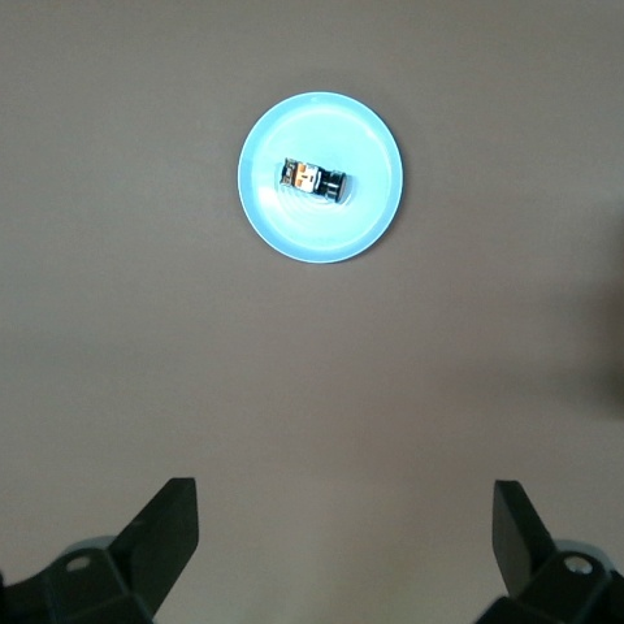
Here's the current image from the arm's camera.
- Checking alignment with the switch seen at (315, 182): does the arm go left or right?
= left
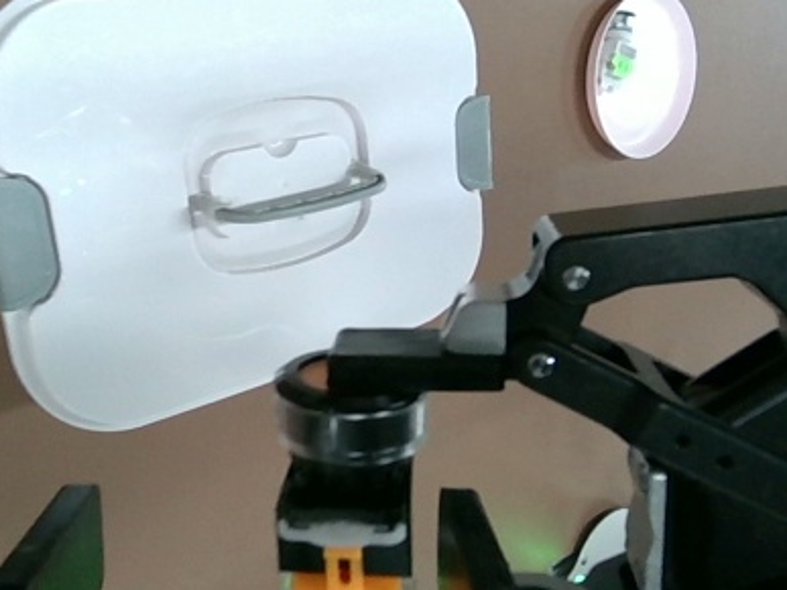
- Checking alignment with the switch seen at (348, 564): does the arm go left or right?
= right
